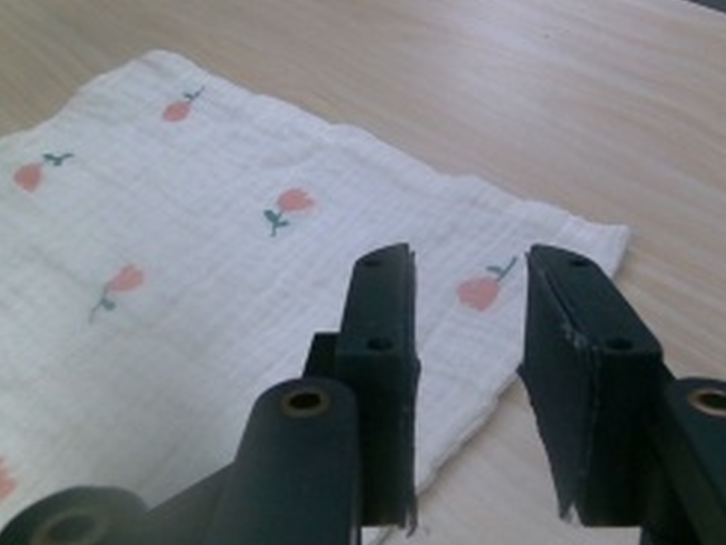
Q1. Does point (647, 466) lie farther from the camera than point (377, 226)?
A1. No

Q2. Can you tell how far point (558, 333) is from the camera? Answer in a sentence.
A2. I'd estimate 0.084m.

Q3. Measure point (647, 466) to point (425, 105), straight line. Answer in a sentence.
A3. It comes to 0.258m.

Q4. What is the distance between the camera and point (425, 105)? Tell me briefly.
A4. Looks like 0.309m.

Q5. am i right that point (659, 460) is further from camera than point (395, 152)
A5. No

